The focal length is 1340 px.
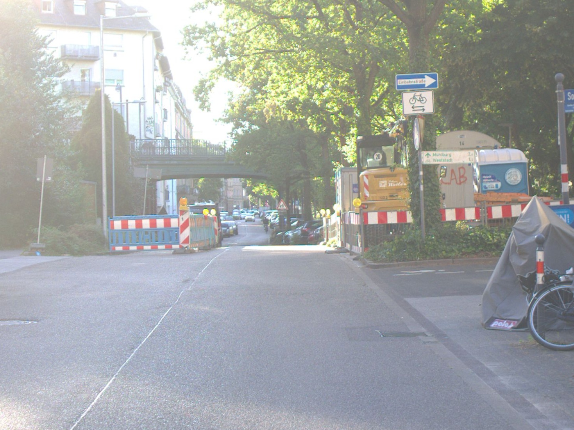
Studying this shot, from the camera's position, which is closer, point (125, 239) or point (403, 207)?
point (403, 207)

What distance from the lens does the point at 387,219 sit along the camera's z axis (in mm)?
27858

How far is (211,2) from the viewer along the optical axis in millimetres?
39296

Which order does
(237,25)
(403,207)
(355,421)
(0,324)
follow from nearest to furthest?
(355,421) < (0,324) < (403,207) < (237,25)

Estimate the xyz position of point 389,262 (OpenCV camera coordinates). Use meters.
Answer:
(1.92, 0.88, 24.98)

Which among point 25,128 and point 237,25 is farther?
point 25,128

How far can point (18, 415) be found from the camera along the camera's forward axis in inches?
365

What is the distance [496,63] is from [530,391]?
3285cm

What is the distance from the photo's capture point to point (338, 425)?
870 cm

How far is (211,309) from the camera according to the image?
1726 centimetres

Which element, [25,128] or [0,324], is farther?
[25,128]

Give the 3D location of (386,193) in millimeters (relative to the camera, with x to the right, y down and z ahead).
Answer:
(2330, -495, 31349)

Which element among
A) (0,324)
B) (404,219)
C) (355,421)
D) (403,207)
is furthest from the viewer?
(403,207)

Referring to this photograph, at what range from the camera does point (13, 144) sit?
144 ft

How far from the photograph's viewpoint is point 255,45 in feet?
133

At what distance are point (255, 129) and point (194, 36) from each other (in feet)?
125

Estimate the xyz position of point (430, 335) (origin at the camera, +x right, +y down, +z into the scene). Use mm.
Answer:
(1517, 1275, 14204)

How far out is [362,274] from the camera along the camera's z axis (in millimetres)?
23737

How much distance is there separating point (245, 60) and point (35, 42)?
9.27m

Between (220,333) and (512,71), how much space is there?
3097cm

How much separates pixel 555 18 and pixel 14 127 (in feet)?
55.8

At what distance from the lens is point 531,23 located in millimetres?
42745

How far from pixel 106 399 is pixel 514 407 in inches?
116
